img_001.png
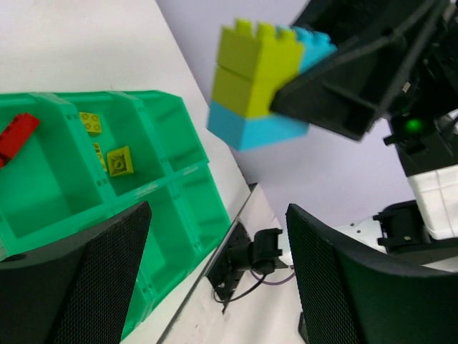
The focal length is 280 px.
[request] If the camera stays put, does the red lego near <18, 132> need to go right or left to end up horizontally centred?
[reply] Right.
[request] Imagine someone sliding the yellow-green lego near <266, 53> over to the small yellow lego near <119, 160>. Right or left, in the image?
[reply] Left.
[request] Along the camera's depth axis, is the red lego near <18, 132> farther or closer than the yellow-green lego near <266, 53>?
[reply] Farther.
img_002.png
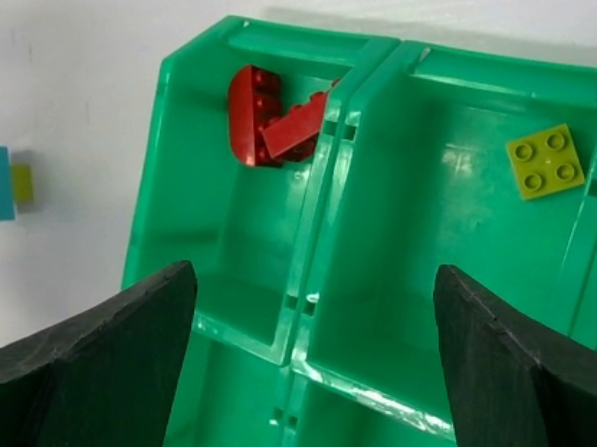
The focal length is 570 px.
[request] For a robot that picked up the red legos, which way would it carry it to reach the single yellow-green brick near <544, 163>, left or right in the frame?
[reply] Right.
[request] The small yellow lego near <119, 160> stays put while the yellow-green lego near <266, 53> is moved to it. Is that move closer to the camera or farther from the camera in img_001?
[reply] Farther.
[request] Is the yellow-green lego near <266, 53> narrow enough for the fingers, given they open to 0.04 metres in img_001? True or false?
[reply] True.
